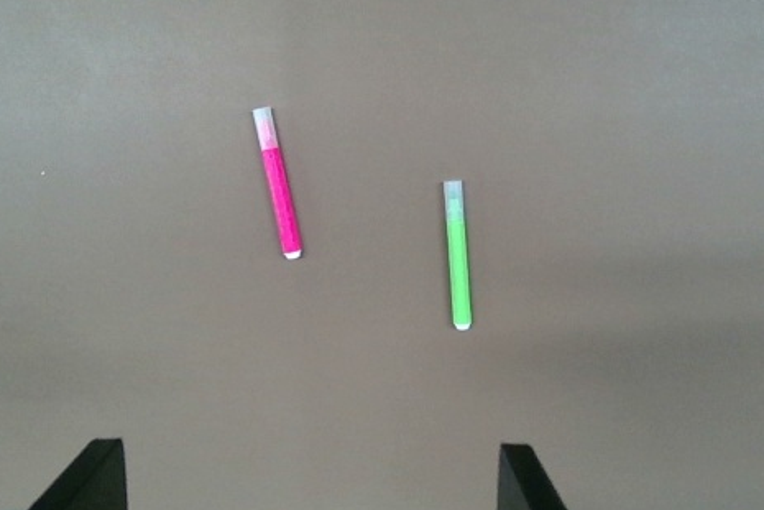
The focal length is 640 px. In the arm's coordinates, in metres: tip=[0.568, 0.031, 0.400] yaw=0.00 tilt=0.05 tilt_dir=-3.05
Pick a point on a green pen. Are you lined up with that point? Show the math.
Green pen: pixel (452, 188)
Going straight down, the gripper lands at: (365, 240)
Gap right in the picture ≈ 0.077 m
Gap up in the picture ≈ 0.046 m
Picture right, in the arm's axes = (cos(yaw), sin(yaw)) = (cos(0.00), sin(0.00)) = (1.000, 0.000)
Picture up, in the arm's axes = (-sin(yaw), cos(yaw)) = (0.000, 1.000)
Move = gap right * picture right + gap up * picture up = 0.077 * (1.000, 0.000) + 0.046 * (0.000, 1.000) = (0.077, 0.046) m
Target = tip + move = (0.568, 0.031) + (0.077, 0.046) = (0.645, 0.077) m
Distance to move = sqrt(0.077^2 + 0.046^2) = 0.090 m
Lined up (within 0.02 m)? 0.090 >= 0.02, so no
